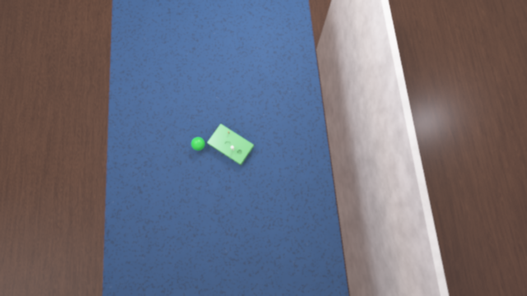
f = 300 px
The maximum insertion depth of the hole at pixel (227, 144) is 0.5 cm.
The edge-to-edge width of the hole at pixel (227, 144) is 2.1 cm.
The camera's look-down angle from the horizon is 77°.
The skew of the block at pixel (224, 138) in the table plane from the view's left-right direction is 33°.
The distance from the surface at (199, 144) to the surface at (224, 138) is 8.2 cm.
